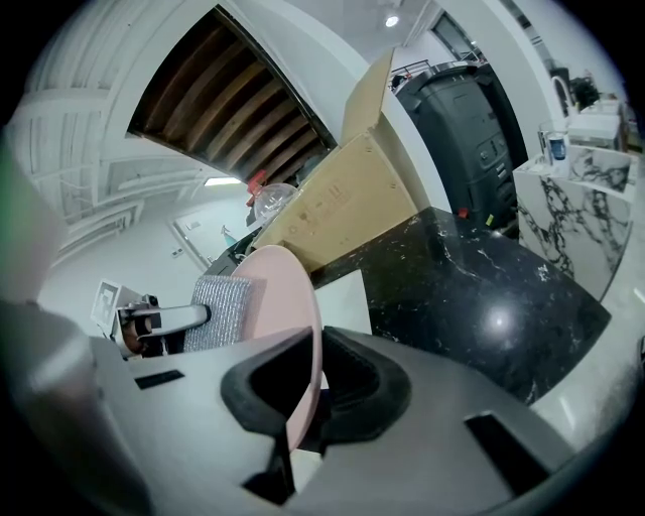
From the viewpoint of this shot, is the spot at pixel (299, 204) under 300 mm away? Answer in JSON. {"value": false}
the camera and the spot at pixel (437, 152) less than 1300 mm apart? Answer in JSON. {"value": true}
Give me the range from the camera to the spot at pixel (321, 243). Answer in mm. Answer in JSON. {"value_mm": 516}
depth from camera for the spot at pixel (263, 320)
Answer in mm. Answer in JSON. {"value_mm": 160}
